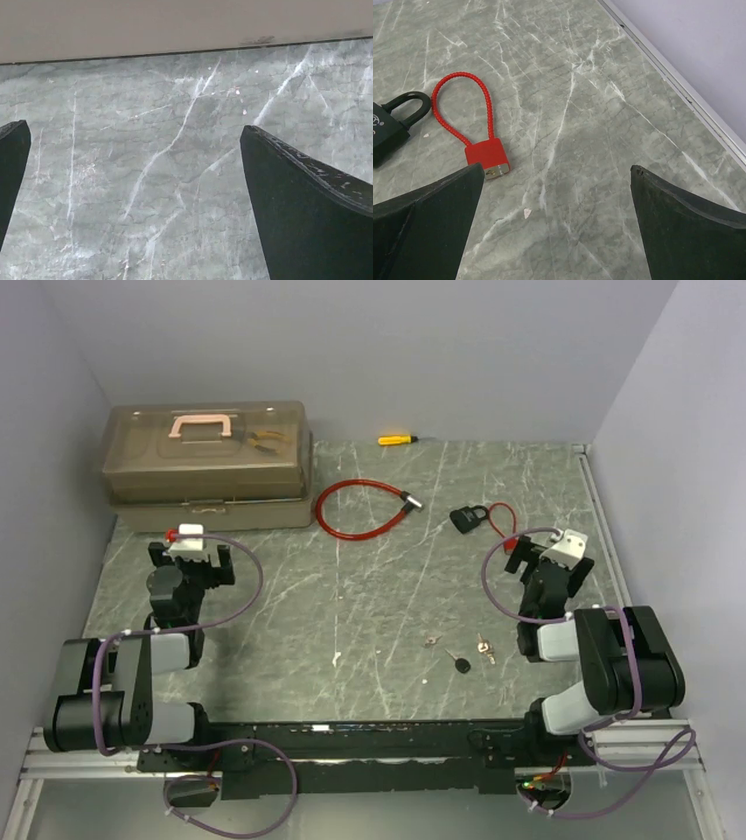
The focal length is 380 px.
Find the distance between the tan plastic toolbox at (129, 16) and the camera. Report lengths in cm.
23.5 cm
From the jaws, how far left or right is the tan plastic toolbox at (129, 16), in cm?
0.7 cm to the left
